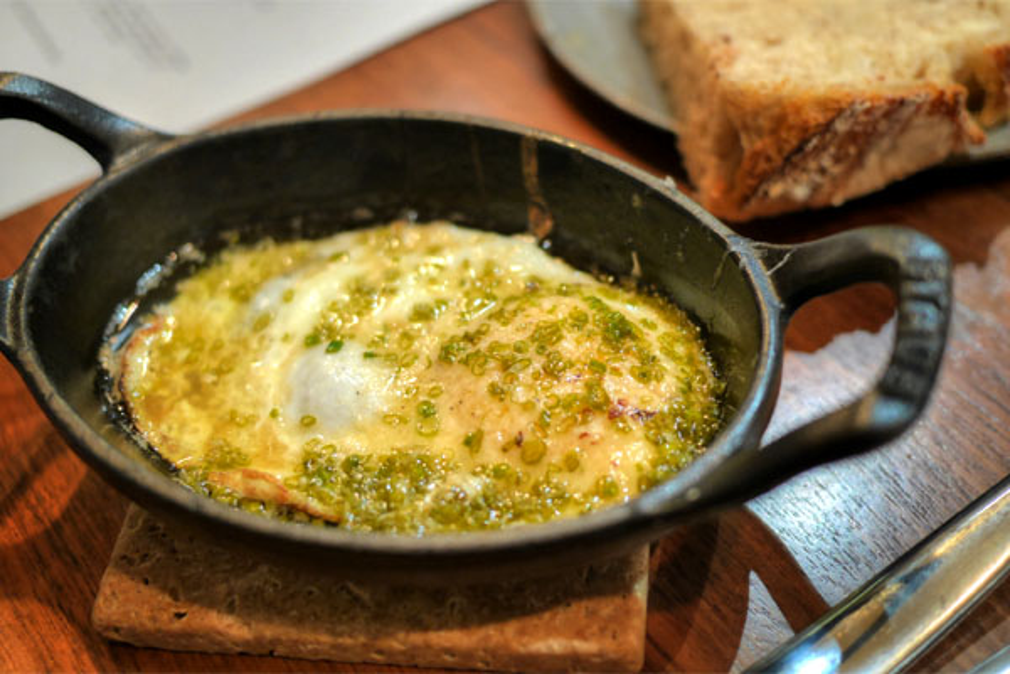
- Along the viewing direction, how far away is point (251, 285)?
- about 0.297 m
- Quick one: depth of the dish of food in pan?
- about 0.263 m
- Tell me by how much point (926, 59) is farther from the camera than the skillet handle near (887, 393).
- about 0.141 m
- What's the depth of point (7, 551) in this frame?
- about 0.264 m
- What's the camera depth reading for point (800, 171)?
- about 0.332 m
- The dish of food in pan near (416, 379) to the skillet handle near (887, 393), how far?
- about 0.100 m
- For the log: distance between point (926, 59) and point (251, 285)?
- about 0.198 m
